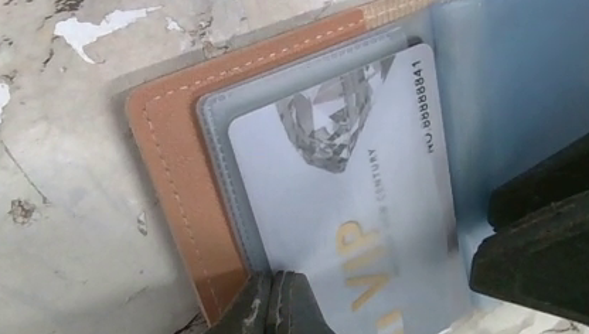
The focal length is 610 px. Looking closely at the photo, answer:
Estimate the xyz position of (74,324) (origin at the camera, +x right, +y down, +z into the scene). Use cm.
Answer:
(-5.1, 3.6, 14.0)

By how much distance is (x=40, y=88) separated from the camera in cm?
12.5

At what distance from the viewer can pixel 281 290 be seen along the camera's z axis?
0.128 metres

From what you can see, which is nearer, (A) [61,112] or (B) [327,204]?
(A) [61,112]

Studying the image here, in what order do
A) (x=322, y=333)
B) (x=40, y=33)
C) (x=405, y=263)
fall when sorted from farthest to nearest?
1. (x=405, y=263)
2. (x=40, y=33)
3. (x=322, y=333)

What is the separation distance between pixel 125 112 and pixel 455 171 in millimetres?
89

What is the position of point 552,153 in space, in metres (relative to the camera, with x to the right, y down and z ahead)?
(0.076, -0.004, 0.180)

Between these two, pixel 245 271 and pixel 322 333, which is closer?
pixel 322 333

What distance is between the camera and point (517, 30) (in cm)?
16.3

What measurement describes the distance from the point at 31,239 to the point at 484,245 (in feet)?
0.349

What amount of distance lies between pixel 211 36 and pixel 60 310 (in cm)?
7.0

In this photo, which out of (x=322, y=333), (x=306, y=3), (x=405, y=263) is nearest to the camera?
(x=322, y=333)

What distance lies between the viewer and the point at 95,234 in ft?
0.448

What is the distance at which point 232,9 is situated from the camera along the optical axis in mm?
137

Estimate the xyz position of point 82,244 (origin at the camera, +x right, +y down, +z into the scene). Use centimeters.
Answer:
(-4.7, 1.7, 13.6)

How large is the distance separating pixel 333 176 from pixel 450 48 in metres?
0.045

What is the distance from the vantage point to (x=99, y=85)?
12.9 cm

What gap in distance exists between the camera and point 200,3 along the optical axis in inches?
5.26

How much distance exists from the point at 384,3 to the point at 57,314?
106 millimetres

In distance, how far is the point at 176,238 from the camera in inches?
5.56

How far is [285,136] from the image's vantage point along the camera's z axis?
14.3 centimetres

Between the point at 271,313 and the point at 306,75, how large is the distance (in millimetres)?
56

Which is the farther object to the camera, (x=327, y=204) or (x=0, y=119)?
(x=327, y=204)
